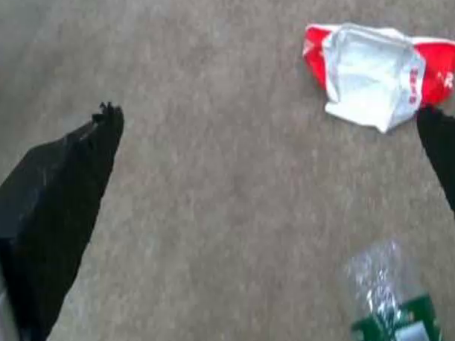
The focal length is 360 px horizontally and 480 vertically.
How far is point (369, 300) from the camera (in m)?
0.27
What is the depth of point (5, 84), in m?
0.54
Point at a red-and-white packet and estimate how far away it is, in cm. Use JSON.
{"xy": [379, 74], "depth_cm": 36.0}
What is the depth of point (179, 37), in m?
0.50
